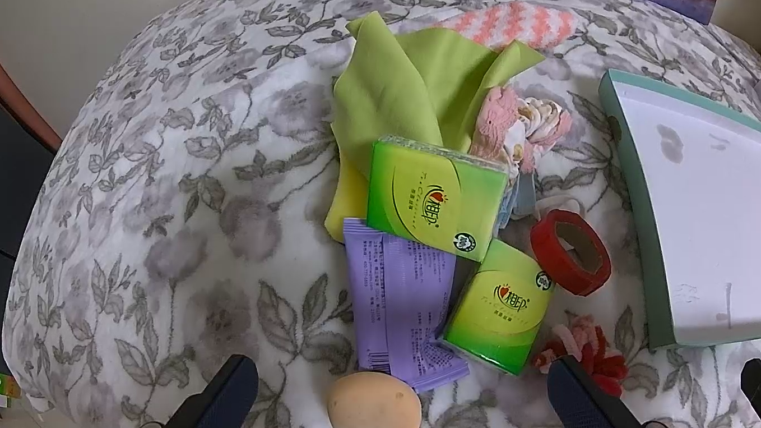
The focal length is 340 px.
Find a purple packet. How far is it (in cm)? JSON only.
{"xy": [402, 305], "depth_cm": 16.8}
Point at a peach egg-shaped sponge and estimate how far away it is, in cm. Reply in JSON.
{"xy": [374, 409], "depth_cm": 15.6}
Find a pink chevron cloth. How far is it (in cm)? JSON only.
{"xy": [514, 23], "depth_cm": 18.0}
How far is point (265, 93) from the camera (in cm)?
27.7
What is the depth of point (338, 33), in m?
0.306
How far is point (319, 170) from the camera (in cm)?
24.2
